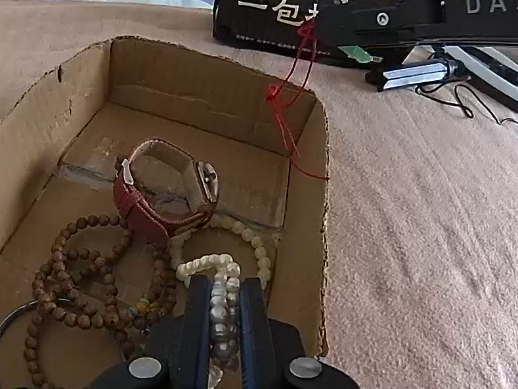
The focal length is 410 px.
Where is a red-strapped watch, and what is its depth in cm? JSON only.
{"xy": [142, 217], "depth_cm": 21.0}
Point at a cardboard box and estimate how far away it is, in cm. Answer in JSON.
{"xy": [43, 170], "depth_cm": 24.2}
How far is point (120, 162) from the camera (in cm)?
21.8
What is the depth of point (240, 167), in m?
0.29
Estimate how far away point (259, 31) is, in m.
0.41
